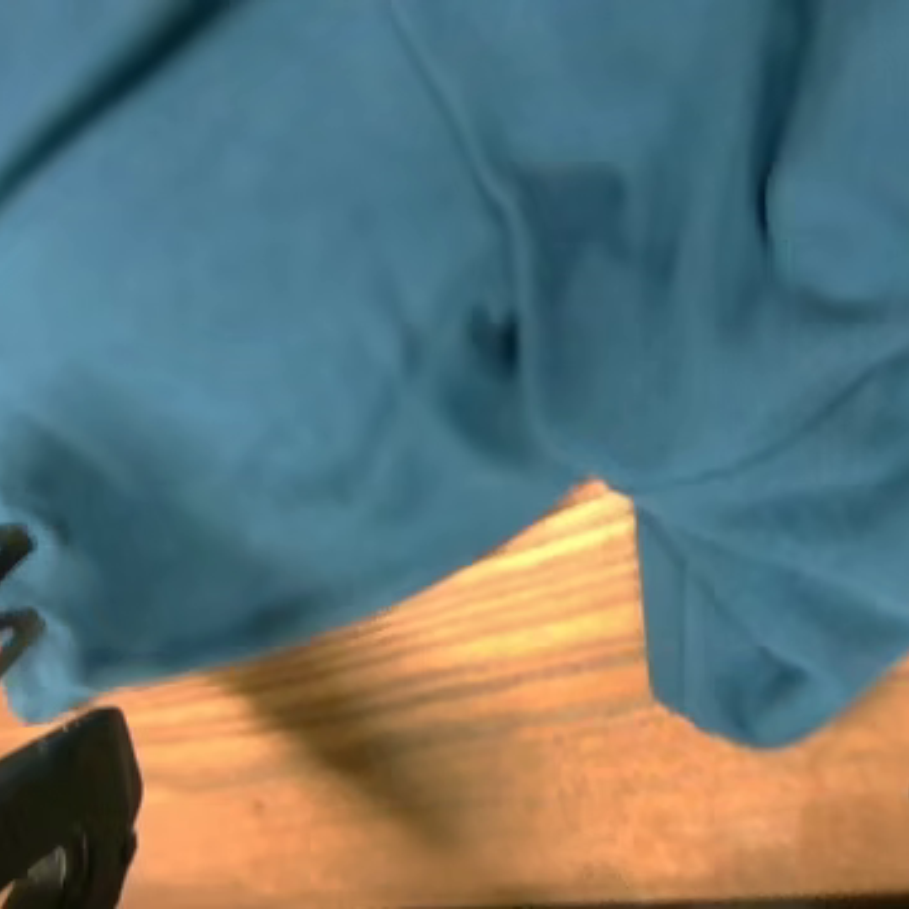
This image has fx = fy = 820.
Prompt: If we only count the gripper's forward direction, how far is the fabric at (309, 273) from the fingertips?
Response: Approximately 23.4 centimetres.

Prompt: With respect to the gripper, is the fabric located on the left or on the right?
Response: Hmm, left.

